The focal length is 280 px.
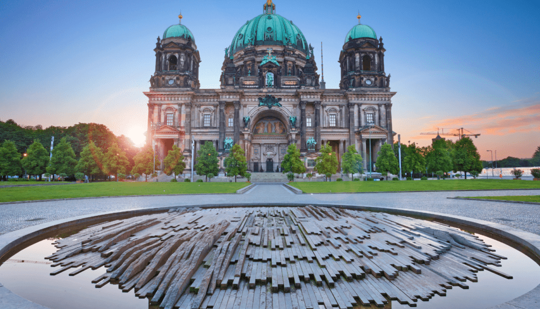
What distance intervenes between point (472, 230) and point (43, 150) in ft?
205

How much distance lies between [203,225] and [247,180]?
38905 mm

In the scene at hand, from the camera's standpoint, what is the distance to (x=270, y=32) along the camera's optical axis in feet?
215

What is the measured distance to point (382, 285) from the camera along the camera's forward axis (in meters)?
3.95

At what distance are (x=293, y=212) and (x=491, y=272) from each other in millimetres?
5606

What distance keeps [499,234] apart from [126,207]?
13.7m

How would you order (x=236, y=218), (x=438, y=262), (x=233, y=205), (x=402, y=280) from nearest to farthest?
(x=402, y=280), (x=438, y=262), (x=236, y=218), (x=233, y=205)

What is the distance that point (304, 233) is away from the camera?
657 cm

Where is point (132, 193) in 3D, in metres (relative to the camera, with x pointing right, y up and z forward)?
(-10.34, -2.92, 20.80)

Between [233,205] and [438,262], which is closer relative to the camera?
[438,262]

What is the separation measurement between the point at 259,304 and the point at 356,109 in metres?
56.3

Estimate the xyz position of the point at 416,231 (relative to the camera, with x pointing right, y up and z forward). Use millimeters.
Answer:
(3695, -1937, 6933)

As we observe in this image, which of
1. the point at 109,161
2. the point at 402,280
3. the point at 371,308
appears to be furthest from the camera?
the point at 109,161

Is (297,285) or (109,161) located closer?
(297,285)

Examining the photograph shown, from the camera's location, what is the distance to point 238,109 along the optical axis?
2120 inches

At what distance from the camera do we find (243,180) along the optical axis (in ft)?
152

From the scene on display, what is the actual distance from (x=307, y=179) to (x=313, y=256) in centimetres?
4250

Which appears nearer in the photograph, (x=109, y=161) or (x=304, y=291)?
(x=304, y=291)

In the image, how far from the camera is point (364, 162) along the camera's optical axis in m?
54.3

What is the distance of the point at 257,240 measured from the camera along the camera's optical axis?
5907 millimetres

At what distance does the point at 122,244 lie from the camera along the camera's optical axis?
230 inches

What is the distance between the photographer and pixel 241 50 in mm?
64872

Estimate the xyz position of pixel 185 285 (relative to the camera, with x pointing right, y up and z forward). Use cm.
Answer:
(-117, -182, 383)
